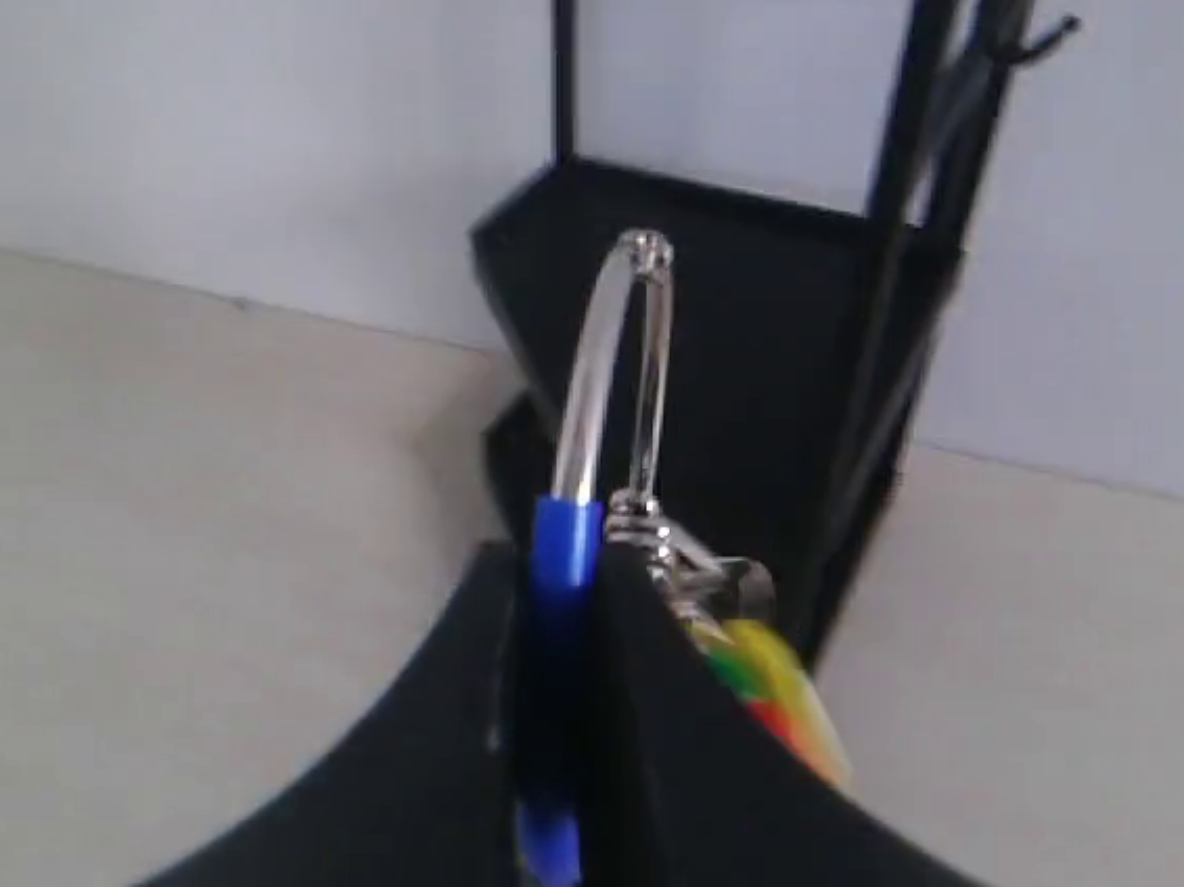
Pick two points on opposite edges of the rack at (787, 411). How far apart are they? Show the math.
Actual span ≈ 23.9 cm
Edge pixels: (555, 117), (956, 280)
Span in the image = sqrt((956 - 555)^2 + (280 - 117)^2) = 433 px
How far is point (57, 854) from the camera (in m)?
0.481
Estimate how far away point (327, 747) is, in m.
0.522
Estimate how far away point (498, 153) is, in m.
0.655
